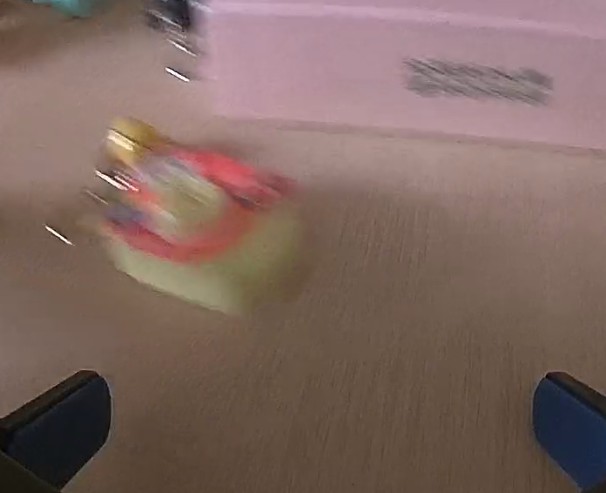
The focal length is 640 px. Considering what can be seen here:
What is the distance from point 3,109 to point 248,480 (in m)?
0.230

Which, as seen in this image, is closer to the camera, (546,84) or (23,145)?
(546,84)

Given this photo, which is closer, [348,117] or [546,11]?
[546,11]

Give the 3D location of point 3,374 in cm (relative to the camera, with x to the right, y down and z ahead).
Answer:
(-9.1, 4.0, 17.9)

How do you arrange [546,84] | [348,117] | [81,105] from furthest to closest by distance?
1. [81,105]
2. [348,117]
3. [546,84]

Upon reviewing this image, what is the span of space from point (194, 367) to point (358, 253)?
6.2 centimetres

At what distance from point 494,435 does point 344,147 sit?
0.124 metres

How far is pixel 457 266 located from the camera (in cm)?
19.3

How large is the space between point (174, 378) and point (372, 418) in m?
0.055

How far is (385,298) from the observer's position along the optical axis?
0.187 meters

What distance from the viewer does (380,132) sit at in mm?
242

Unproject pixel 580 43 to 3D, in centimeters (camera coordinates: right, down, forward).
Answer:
(9.2, -6.7, 19.2)

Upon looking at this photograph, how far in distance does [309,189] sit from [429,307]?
0.214 ft

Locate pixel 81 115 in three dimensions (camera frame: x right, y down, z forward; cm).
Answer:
(-10.0, -5.8, 27.5)

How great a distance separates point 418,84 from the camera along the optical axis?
22.1cm

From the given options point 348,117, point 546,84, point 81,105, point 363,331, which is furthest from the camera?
point 81,105

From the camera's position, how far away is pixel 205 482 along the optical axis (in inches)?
5.96

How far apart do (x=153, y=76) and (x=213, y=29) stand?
75 millimetres

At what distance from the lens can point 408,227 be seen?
0.206m

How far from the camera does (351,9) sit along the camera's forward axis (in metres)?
0.208

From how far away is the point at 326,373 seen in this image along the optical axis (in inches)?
6.73

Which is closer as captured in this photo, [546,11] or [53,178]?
[546,11]

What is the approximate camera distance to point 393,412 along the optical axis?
0.161m
